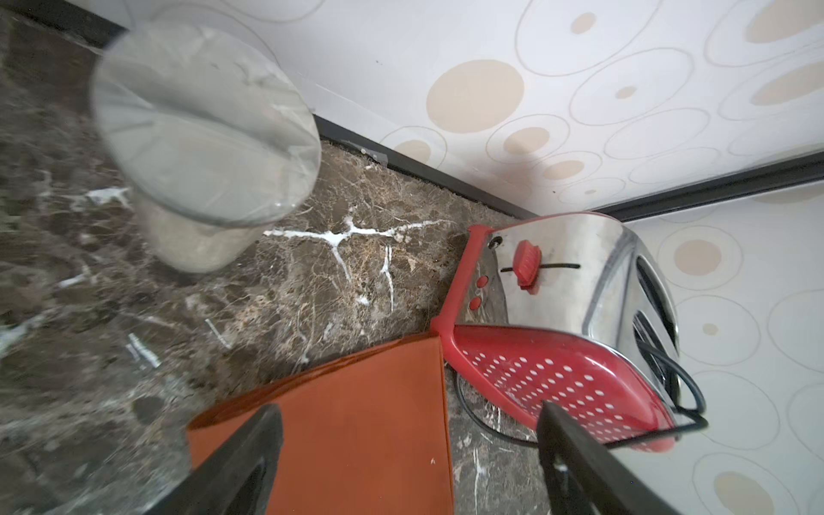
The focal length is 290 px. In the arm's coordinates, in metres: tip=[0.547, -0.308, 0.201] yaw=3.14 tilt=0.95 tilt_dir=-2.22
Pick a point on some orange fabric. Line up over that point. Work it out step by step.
Orange fabric: pixel (365, 455)
Going straight down, the gripper lands at: (261, 368)
Gap right in the image ≈ 0.098 m
Gap up in the image ≈ -0.079 m
Image right, in the arm's axes = (cos(yaw), sin(yaw)) = (cos(3.14), sin(3.14)) = (-1.000, 0.002)
Image up, in the arm's axes = (-sin(yaw), cos(yaw)) = (-0.002, -1.000)
Move = gap right · image right + gap up · image up = 0.098 · (-1.000, 0.002) + (-0.079) · (-0.002, -1.000) = (-0.098, 0.079) m
Goal = tip + move = (0.547, -0.308) + (-0.098, 0.079) = (0.449, -0.229) m
Length of the move = √((-0.098)² + 0.079²) = 0.126 m
Lined up before the move (within 0.02 m)? 0.126 ≥ 0.02, so no
